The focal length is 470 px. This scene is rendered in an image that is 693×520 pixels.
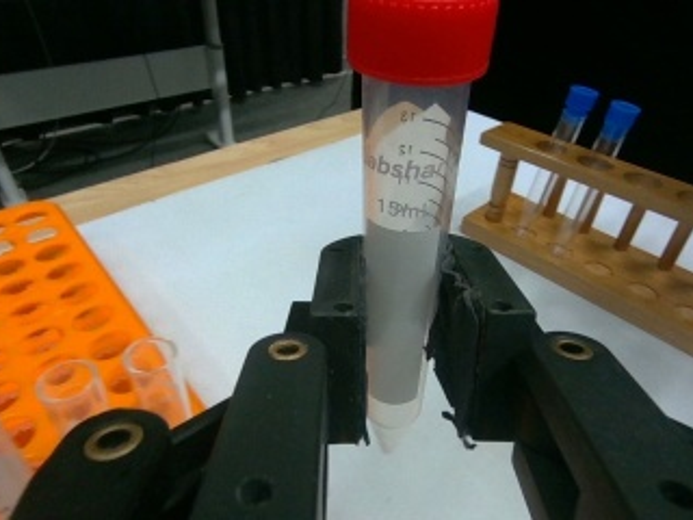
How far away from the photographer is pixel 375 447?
0.229 meters

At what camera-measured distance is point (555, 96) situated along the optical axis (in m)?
1.007

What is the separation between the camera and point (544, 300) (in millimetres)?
317

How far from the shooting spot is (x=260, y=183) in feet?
1.422

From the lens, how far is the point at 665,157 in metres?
0.853

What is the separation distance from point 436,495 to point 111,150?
1.961 m

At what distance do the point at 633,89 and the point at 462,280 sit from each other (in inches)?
39.39

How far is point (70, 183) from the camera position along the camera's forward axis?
5.372 ft

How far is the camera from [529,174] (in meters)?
0.465

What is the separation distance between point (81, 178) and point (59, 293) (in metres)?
1.656

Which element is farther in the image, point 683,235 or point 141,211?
point 141,211

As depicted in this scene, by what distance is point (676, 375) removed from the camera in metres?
0.268

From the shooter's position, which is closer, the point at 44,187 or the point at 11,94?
the point at 11,94

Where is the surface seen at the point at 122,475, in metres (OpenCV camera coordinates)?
(-0.026, 0.025, 0.055)

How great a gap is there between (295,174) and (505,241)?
205 mm

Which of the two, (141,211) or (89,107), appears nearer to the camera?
(141,211)

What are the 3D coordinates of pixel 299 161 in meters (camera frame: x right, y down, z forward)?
(-0.046, -0.098, 0.470)
